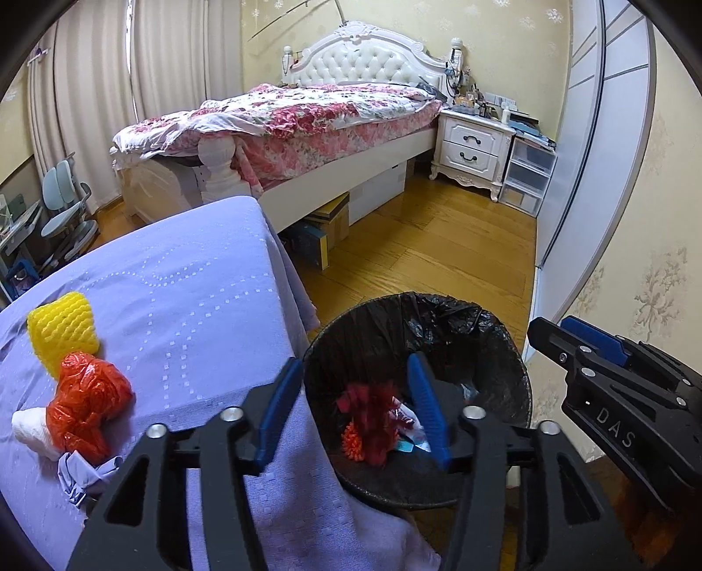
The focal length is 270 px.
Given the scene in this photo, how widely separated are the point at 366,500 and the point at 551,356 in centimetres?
19.6

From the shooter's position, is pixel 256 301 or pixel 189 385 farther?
pixel 256 301

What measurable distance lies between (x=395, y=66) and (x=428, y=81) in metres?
0.313

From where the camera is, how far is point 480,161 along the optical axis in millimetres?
1509

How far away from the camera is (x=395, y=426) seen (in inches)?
11.72

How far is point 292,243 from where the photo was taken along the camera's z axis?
1097 mm

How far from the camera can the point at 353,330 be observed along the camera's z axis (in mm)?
345

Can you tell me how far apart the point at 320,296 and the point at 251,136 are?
605mm

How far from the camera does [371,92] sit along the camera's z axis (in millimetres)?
1311

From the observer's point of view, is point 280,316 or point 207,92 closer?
point 280,316

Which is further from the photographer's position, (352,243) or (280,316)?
(352,243)

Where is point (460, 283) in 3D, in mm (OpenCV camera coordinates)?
(445, -51, 1059)

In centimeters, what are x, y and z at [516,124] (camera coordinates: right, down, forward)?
(111.4, -115.8, 130.6)

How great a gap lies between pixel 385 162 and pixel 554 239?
926mm

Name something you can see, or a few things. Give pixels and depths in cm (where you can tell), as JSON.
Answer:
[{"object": "blurred red net", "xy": [373, 417]}, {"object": "black-lined trash bin", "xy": [504, 351], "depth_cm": 30.0}, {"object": "desk chair", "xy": [65, 211]}, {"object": "nightstand", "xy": [473, 145], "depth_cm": 146.6}, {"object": "white wad", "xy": [28, 428]}, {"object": "crumpled red plastic bag", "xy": [87, 403]}]

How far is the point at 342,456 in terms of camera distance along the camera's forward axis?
264mm

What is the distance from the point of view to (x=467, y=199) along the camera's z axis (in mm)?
1617

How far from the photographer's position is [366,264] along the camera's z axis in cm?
112.1
